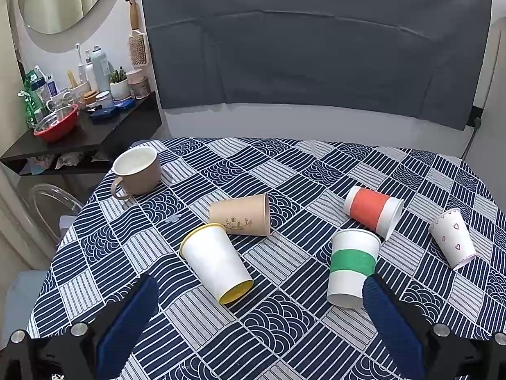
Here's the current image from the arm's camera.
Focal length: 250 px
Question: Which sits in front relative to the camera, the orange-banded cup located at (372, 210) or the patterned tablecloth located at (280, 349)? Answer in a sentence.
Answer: The nearer one is the patterned tablecloth.

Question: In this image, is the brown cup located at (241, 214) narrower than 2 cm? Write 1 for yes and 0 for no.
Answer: 0

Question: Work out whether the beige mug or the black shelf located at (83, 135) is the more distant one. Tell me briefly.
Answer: The black shelf, I'd say.

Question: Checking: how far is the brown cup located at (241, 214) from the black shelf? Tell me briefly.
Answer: Close to 56.3 cm.

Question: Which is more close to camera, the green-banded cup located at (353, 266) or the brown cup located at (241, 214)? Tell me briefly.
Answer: the green-banded cup

